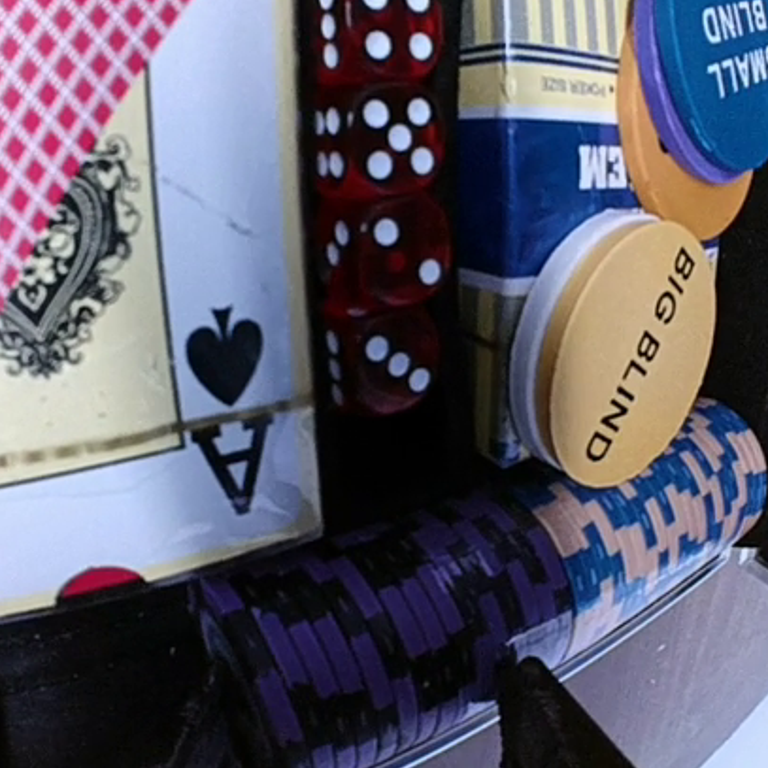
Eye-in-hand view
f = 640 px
Input: I need to point straight at the card deck at (31, 183). How much left/right, how much up/down? Reply in plain English.
Output: Before approaching the card deck at (31, 183), the arm must first move 3.4 centimeters to the left and 7.9 centimeters up.
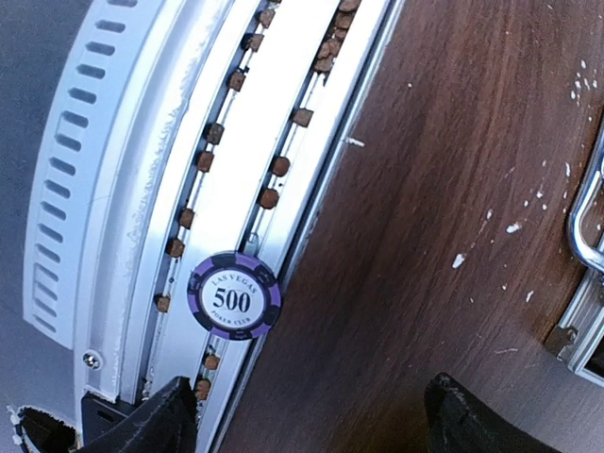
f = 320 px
Input: I need to point straight at the alu rail at (124, 170). How much left/right, how much up/down? Reply in plain English.
Output: Before approaching the alu rail at (124, 170), the arm must first move 7.9 centimeters to the left and 6.0 centimeters up.
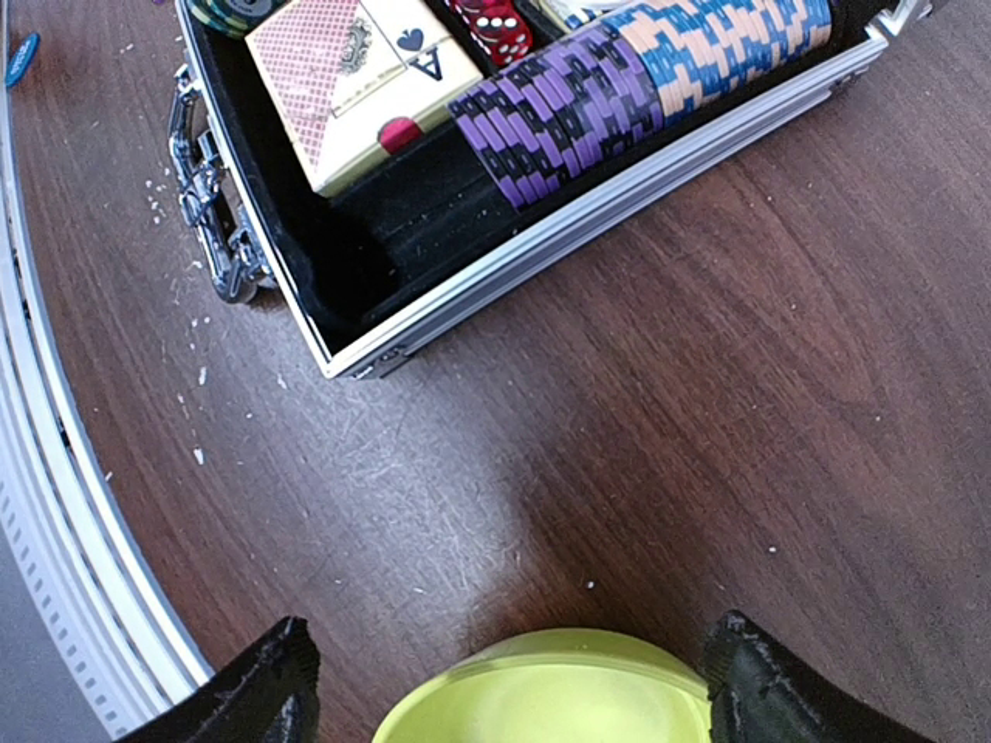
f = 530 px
Input: I need to point straight at the card deck at (349, 79). How much left/right, how much up/down? Reply in plain English.
Output: Before approaching the card deck at (349, 79), the arm must first move 5.3 centimeters to the left and 11.4 centimeters up.
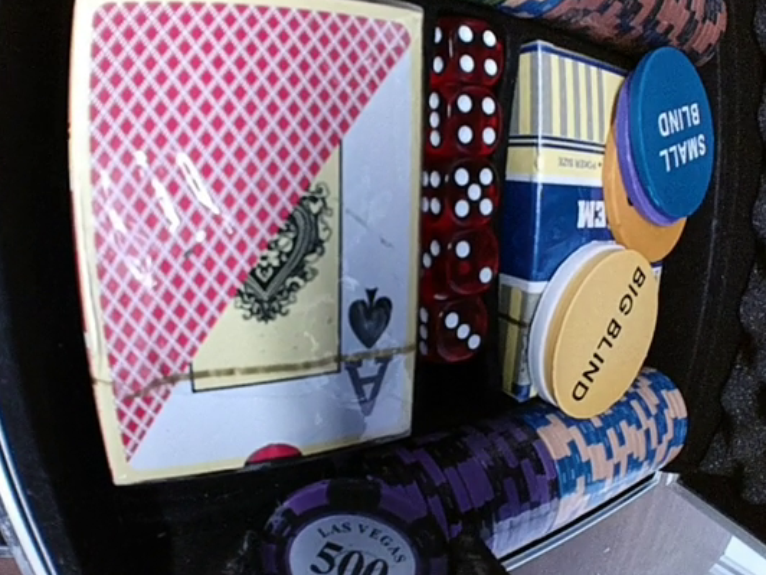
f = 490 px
Input: I need to point straight at the blue disc at (670, 128). How much left/right, how much up/down? Reply in plain English.
Output: Before approaching the blue disc at (670, 128), the arm must first move 8.5 centimeters to the right and 8.4 centimeters up.
